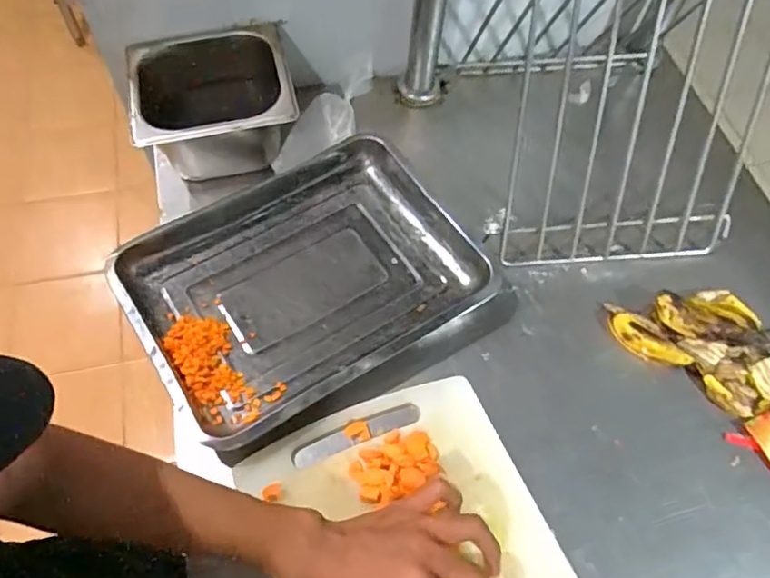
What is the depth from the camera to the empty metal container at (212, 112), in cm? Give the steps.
Edges: (128, 102), (298, 102)
Physical span across the line of sight ≈ 19.8 cm
Span in pixels = 298 - 128 = 170 px
Focal length ≈ 570 px
Depth = focal length * physical span / span in pixels = 570 * 19.8 / 170 = 66.4 cm
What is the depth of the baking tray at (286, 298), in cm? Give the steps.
Edges: (152, 364), (447, 213)
Physical span across the line of sight ≈ 35.1 cm
Span in pixels = sqrt((447 - 152)^2 + (364 - 213)^2) = 331 px
Depth = focal length * physical span / span in pixels = 570 * 35.1 / 331 = 60.4 cm
